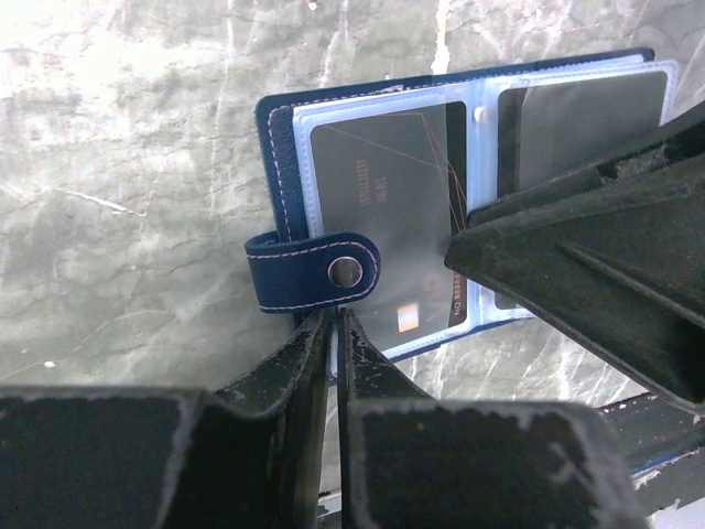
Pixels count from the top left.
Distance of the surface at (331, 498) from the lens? 2.7 inches
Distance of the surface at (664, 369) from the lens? 4.5 inches
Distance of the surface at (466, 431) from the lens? 1.3 inches
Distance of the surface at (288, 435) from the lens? 2.1 inches
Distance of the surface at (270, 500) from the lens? 2.3 inches
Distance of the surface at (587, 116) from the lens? 6.3 inches
